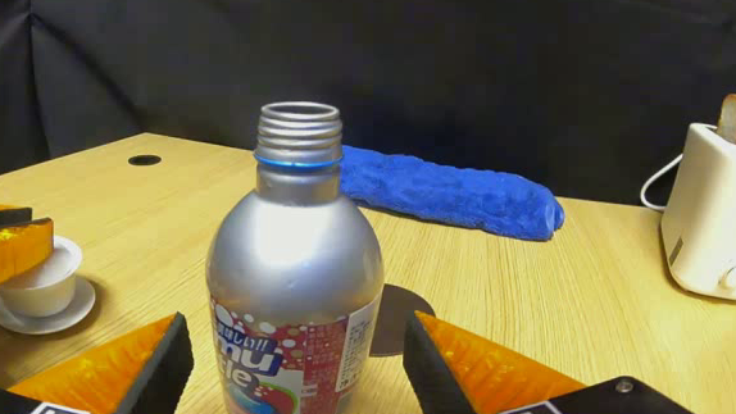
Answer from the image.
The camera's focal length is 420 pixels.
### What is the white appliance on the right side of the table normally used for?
It looks like a toaster, which is used for toasting slices of bread.

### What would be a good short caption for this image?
A gripper approaches a silver bottle on a wooden table.

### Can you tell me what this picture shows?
A robot gripper with orange pads faces an open silver bottle on a light wooden table, with a rolled blue towel, a white toaster and a white cup around it.

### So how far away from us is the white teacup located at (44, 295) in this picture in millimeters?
roughly 216mm

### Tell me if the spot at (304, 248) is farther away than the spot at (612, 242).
no

